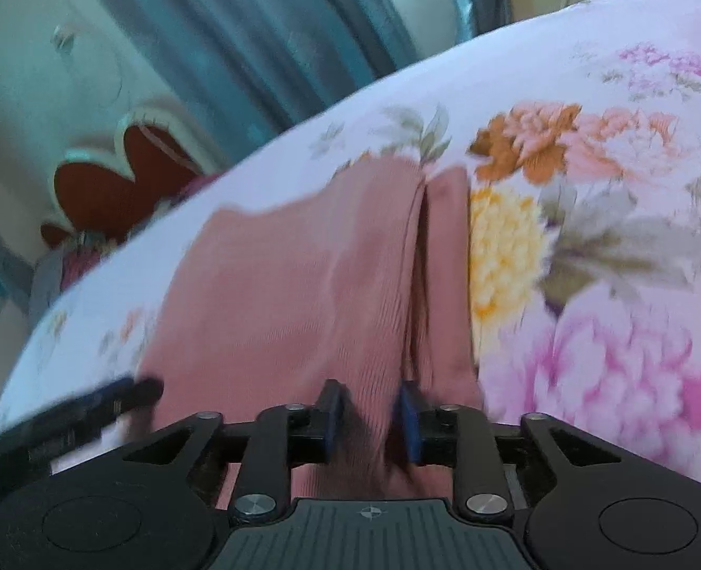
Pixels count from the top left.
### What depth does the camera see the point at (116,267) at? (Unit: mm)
702

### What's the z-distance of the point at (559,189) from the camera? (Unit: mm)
230

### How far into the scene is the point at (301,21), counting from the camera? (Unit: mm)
1089

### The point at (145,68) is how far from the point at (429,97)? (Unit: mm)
1460

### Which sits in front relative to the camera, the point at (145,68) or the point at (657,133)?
point at (657,133)

